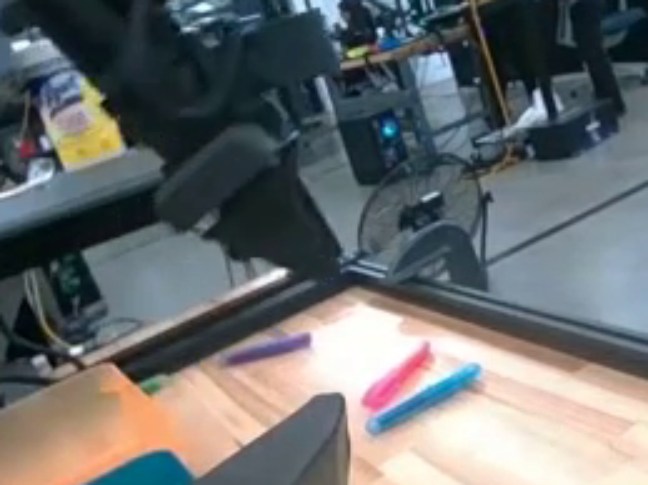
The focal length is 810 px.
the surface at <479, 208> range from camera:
319.1 cm
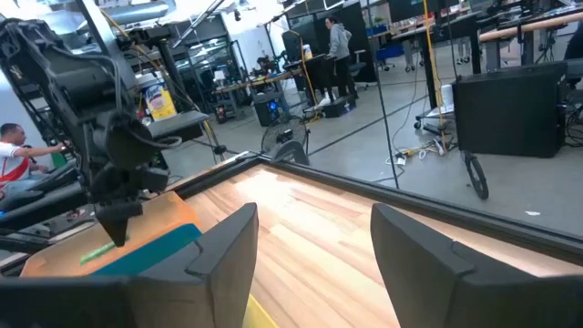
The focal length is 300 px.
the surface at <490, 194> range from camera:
163.2 cm
